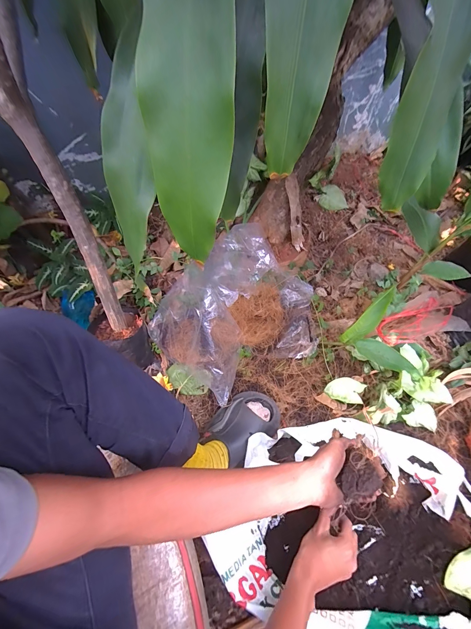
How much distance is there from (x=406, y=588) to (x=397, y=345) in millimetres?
420

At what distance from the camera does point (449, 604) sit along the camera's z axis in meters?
0.43

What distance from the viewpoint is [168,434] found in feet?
1.41

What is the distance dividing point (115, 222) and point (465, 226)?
904 mm

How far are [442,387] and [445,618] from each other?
36.0 cm

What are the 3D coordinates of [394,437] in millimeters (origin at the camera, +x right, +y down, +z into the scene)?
(320, 247, 536)

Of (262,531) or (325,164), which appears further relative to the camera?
(325,164)

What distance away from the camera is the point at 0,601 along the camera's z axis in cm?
26.9

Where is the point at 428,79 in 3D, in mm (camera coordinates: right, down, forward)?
(220, -268, 304)

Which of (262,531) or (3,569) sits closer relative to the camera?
(3,569)

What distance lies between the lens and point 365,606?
1.453ft

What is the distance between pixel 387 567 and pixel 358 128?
4.185ft

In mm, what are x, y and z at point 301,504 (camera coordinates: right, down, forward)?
(91, 260, 367)

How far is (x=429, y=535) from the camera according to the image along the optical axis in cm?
47.4

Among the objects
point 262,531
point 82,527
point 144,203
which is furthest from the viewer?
point 262,531

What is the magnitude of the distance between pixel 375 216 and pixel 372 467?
32.91 inches

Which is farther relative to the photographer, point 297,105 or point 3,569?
point 297,105

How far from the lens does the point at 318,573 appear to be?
41.0 cm

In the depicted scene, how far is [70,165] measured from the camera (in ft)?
2.79

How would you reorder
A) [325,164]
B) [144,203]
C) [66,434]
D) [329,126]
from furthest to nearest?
[325,164] → [329,126] → [144,203] → [66,434]

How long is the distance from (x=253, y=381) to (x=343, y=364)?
22.0 cm

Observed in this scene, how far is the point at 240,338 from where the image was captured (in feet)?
2.07

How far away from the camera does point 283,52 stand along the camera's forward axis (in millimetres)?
245
